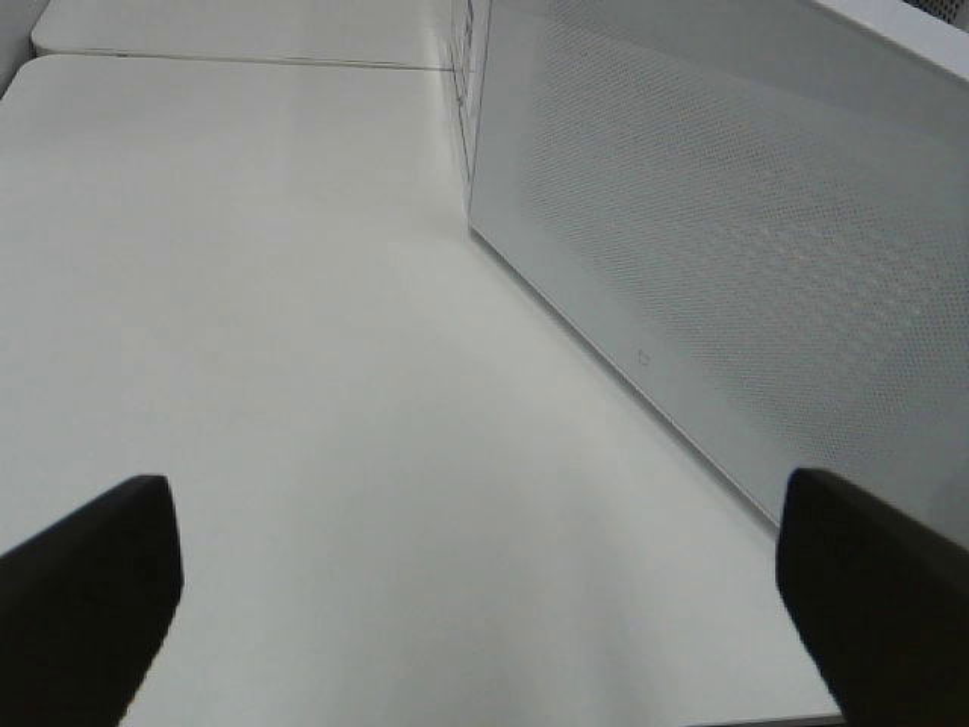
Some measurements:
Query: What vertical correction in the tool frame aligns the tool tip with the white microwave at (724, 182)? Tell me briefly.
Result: 0.7 in up relative to the gripper axis.
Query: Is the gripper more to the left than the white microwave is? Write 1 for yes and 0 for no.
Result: 1
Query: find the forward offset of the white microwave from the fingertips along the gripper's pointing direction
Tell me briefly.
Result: About 8.5 in, forward only.
